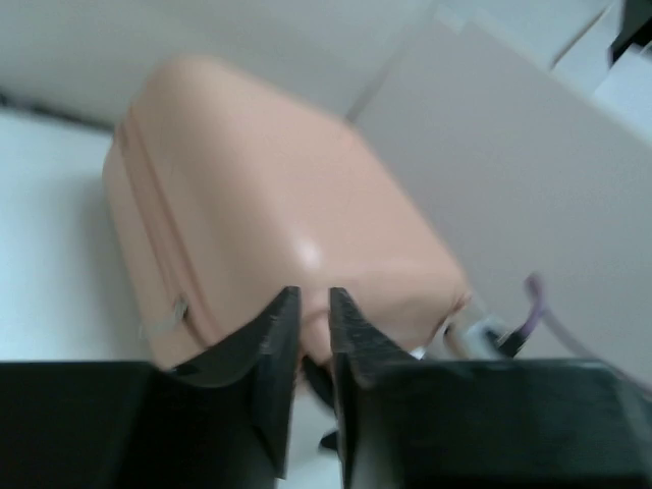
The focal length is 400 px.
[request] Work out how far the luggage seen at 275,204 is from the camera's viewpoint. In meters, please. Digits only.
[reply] 0.327
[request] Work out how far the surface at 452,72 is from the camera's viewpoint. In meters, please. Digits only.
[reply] 0.801
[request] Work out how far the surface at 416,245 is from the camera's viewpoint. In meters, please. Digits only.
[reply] 0.460
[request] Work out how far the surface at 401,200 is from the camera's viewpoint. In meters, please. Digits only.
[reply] 0.544
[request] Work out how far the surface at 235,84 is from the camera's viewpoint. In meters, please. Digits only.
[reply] 0.435
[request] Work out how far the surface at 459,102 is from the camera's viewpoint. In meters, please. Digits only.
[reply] 0.796
